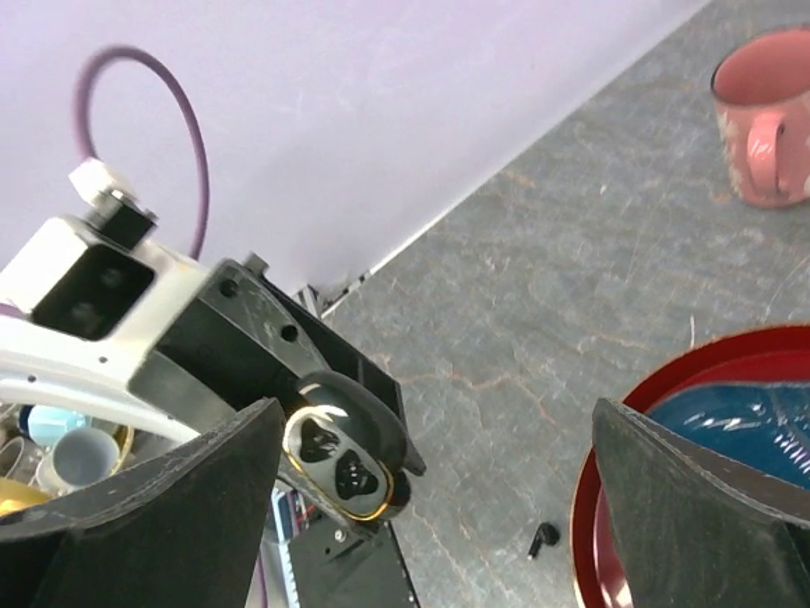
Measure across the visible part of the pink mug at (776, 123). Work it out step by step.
Real size ≈ 13.8 cm
Edges: (776, 30), (776, 206)
Size in the image = 206 − 30 = 176 px
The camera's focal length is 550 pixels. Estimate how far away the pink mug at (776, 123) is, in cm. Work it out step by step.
Depth = focal length × real size / size in the image = 550 × 13.8 / 176 = 43.1 cm
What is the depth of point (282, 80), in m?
0.625
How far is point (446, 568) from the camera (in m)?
0.468
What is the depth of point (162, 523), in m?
0.085
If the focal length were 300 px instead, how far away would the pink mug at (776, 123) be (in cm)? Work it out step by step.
Depth = focal length × real size / size in the image = 300 × 13.8 / 176 = 23.5 cm
